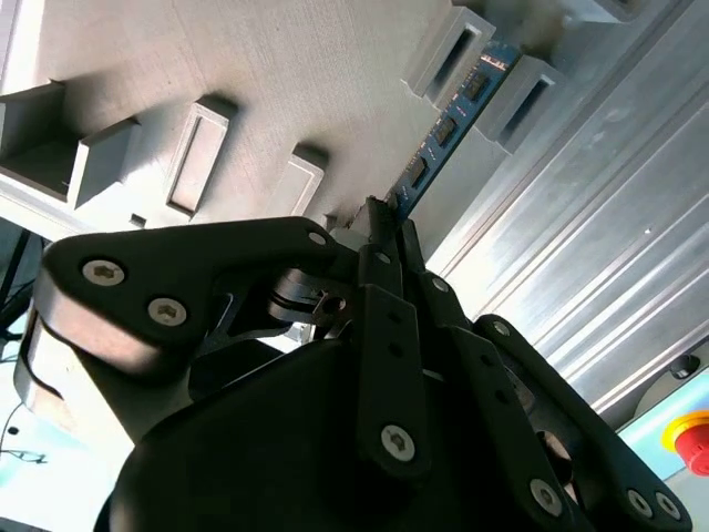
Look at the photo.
<question>If you had to point to where the grey slot holder at pixel (211, 115) isn't, would you point right or left of centre?</question>
<answer>Right.</answer>
<question>If the grey slot holder at pixel (211, 115) were dragged vertically to the bottom of the photo, would the bottom-left quarter contain it?</question>
<answer>Yes.</answer>
